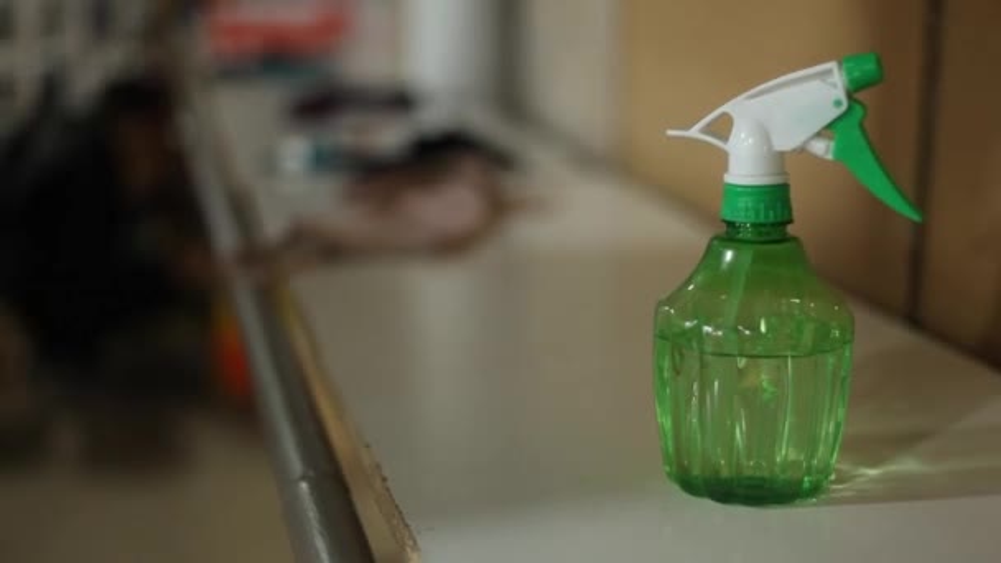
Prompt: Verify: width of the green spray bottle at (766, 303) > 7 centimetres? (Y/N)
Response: Y

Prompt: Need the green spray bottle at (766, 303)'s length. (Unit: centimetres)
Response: At full length, the green spray bottle at (766, 303) measures close to 20.5 centimetres.

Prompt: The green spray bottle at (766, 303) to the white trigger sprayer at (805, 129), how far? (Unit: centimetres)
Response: A string stretched from the green spray bottle at (766, 303) to the white trigger sprayer at (805, 129) would measure 8.3 centimetres.

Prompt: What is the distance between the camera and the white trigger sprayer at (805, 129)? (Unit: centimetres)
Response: From the viewpoint of this photo, the white trigger sprayer at (805, 129) is 84.7 centimetres away.

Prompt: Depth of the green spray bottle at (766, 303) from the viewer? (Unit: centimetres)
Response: The camera sees the green spray bottle at (766, 303) at a depth of 86.3 centimetres.

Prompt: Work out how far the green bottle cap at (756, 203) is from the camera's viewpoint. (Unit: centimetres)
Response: The camera is separated from the green bottle cap at (756, 203) by 84.9 centimetres.

